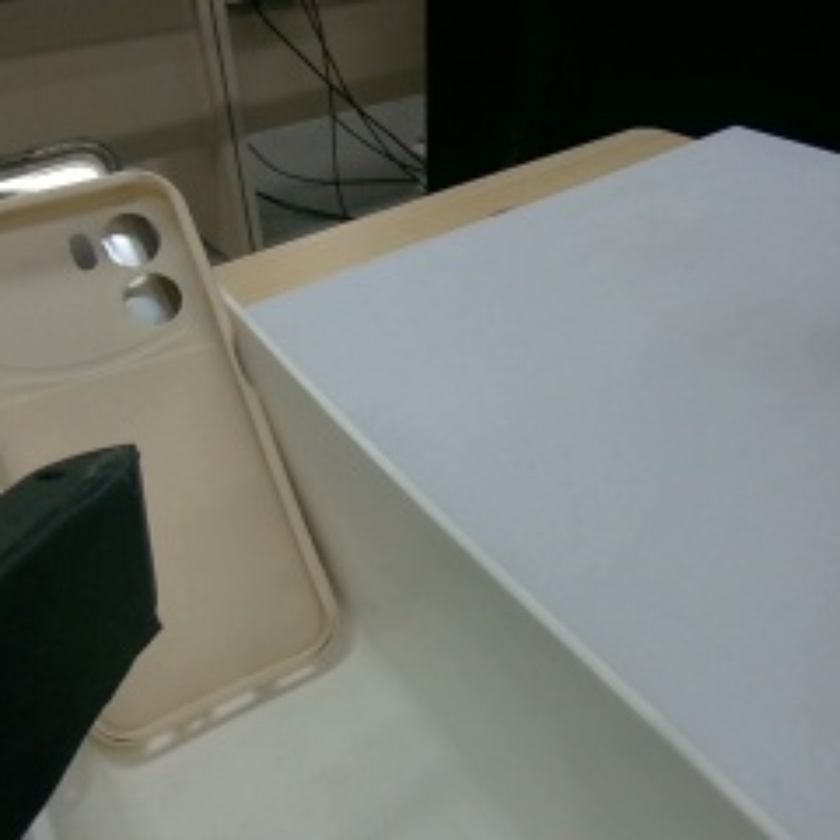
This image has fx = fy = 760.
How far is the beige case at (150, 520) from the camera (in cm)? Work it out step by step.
Actual span ≈ 17.1 cm
Endpoints: (30, 198), (221, 710)
Apparent span = √((221 - 30)² + (710 - 198)²) = 546 px
Distance = focal length · actual span / apparent span = 760 · 17.1 / 546 = 23.8 cm
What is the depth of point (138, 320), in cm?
25.4
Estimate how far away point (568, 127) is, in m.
1.491
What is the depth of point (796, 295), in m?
0.441
